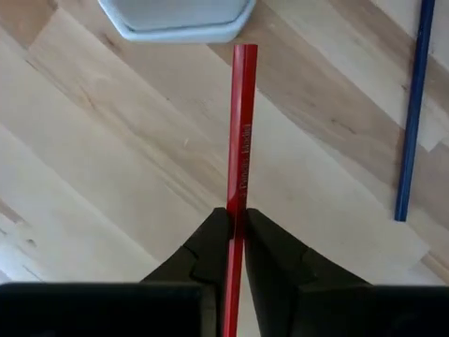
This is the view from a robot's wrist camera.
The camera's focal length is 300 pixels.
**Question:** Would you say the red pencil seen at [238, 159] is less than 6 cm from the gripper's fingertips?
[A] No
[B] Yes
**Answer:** [B] Yes

